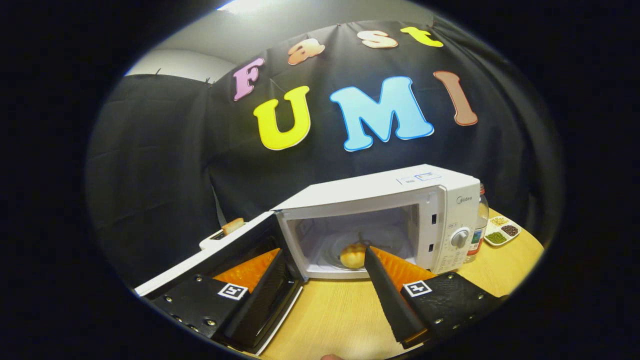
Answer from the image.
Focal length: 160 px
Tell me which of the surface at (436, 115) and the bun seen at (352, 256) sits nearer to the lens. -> The bun seen at (352, 256).
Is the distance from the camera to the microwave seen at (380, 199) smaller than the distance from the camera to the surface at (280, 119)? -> Yes.
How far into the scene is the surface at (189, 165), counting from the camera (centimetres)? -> 69.8 centimetres.
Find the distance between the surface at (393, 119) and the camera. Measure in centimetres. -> 50.4 centimetres.
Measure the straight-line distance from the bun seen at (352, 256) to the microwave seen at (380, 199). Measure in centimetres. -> 16.7 centimetres.
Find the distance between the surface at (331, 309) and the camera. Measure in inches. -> 9.5 inches.
